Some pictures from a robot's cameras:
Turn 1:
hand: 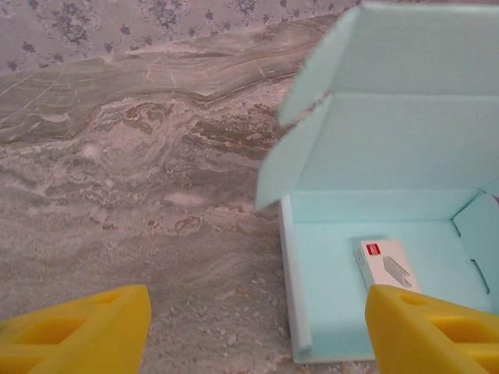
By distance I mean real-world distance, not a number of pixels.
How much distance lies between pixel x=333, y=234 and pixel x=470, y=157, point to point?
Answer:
Approximately 105mm.
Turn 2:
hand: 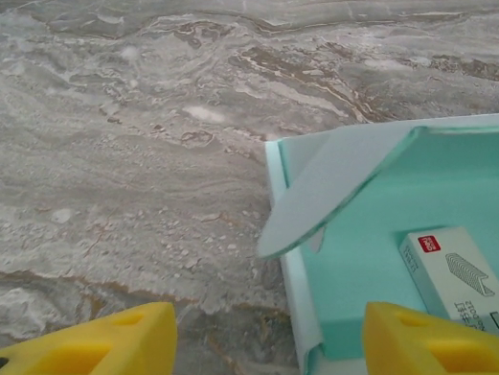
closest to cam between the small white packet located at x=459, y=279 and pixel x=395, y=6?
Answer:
The small white packet located at x=459, y=279.
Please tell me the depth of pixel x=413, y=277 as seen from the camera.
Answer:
Approximately 180mm.
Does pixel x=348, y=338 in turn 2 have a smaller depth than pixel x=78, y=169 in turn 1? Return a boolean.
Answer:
True
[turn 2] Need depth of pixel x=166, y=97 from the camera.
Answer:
Approximately 284mm.
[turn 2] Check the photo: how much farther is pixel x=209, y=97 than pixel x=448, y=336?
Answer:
Approximately 214mm.
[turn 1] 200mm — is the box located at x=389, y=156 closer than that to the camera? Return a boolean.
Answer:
True
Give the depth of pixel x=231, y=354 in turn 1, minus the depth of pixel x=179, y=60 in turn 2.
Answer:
-123mm.
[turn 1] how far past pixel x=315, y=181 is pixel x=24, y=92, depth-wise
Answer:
Approximately 152mm.
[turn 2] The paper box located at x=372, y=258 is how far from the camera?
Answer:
Approximately 189mm.
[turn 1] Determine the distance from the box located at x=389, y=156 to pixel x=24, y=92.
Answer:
Approximately 389mm.
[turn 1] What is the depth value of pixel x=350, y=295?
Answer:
Approximately 215mm.
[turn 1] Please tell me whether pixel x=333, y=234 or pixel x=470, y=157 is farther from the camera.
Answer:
Pixel x=333, y=234.
